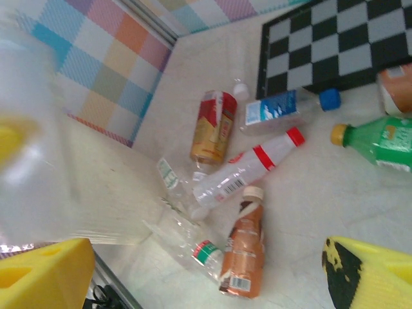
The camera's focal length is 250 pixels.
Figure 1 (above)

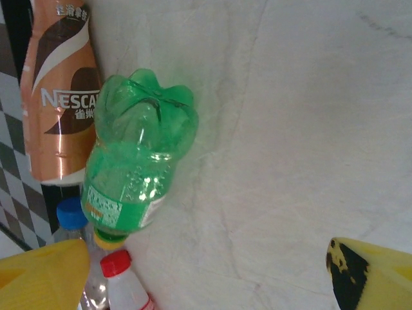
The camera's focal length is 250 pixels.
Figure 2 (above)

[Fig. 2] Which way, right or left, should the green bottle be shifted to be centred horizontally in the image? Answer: Right
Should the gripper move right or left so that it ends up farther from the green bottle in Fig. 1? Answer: Left
